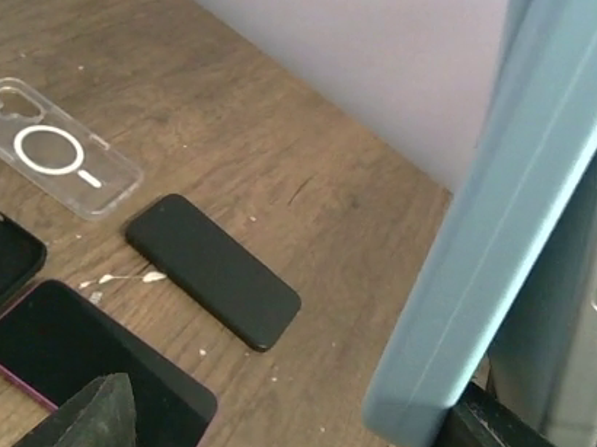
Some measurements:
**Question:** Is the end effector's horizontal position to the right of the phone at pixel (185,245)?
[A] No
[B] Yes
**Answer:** B

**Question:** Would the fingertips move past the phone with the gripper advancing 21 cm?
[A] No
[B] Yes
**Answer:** A

